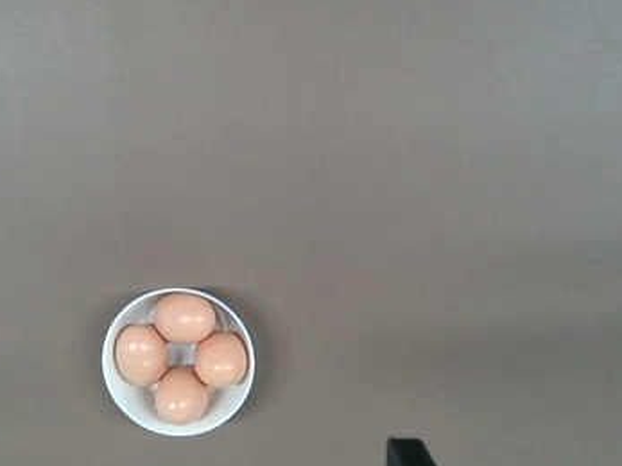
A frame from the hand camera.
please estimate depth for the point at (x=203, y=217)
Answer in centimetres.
Approx. 56.8 cm.
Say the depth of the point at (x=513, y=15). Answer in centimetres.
Approx. 56.1 cm.
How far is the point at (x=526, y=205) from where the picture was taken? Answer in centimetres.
Approx. 58.6 cm.
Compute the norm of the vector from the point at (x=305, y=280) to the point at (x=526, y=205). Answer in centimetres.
Approx. 19.0 cm.
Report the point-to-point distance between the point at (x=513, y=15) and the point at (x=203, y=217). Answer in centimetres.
Approx. 29.6 cm.
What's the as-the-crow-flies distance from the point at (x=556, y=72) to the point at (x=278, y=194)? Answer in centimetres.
Approx. 24.2 cm.
